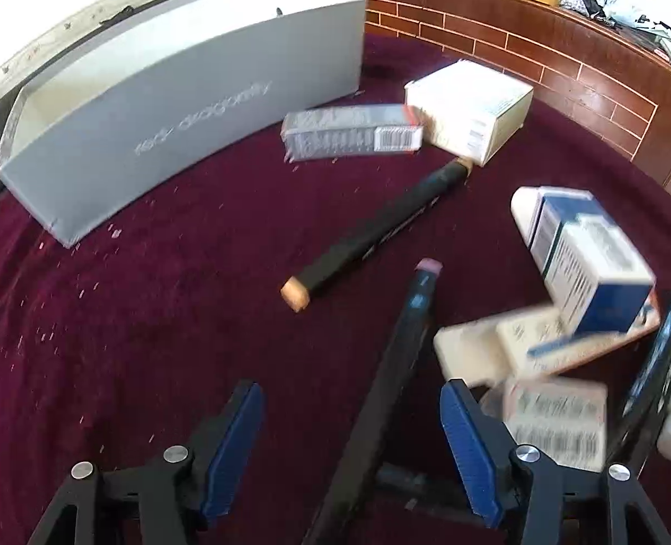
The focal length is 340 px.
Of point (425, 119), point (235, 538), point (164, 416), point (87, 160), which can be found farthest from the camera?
point (425, 119)

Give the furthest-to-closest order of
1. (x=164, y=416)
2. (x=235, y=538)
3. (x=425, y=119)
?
1. (x=425, y=119)
2. (x=164, y=416)
3. (x=235, y=538)

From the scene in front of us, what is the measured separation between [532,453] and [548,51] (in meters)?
0.858

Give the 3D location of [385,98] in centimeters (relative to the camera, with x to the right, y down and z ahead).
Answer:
(4.5, -16.3, 28.6)

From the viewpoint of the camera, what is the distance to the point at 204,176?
0.790 feet

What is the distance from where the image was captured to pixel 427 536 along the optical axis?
10.5 cm

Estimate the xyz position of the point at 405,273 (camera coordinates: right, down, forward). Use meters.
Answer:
(0.037, 0.000, 0.179)

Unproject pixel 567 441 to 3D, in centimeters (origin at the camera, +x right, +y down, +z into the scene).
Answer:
(8.4, 5.9, 9.0)

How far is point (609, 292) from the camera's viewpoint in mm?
107

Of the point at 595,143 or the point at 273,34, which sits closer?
the point at 273,34

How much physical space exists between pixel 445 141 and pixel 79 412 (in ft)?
0.990

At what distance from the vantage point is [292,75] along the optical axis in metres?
0.231

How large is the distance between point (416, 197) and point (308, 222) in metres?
0.067

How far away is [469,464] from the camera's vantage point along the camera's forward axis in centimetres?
7.6

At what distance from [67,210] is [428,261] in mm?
244

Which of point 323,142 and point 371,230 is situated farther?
point 323,142

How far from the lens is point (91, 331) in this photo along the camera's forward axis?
0.172 metres

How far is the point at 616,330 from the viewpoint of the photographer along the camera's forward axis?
11.7cm

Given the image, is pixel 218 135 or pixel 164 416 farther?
pixel 218 135

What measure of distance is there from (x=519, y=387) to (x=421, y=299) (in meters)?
0.061

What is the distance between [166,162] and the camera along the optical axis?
221 millimetres

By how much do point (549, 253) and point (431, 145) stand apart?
0.134m

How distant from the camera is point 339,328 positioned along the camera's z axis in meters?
0.163
